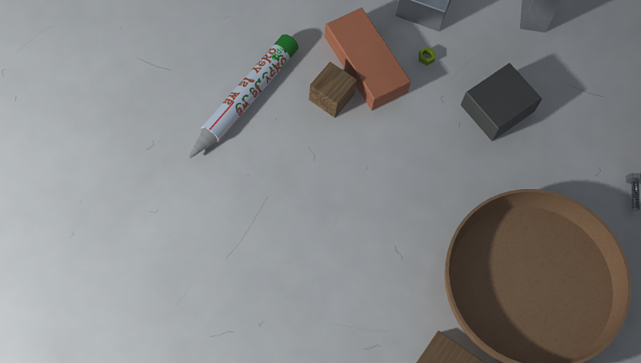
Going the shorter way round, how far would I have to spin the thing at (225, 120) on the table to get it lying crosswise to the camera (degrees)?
54

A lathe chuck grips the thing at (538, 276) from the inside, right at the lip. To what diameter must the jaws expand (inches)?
5.3

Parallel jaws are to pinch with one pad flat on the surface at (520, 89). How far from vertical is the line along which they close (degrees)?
0

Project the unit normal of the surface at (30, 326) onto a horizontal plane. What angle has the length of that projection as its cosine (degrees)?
90

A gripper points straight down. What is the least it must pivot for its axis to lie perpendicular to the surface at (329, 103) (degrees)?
89

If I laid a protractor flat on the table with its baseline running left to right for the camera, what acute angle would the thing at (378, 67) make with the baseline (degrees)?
61

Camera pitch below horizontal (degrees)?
68

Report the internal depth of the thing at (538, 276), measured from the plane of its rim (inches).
0.8

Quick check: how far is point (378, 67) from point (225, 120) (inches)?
5.2

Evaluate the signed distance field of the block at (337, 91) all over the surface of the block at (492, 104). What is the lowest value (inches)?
3.5

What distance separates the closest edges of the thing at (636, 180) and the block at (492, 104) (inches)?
3.5

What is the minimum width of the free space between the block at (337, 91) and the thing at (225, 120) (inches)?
1.3

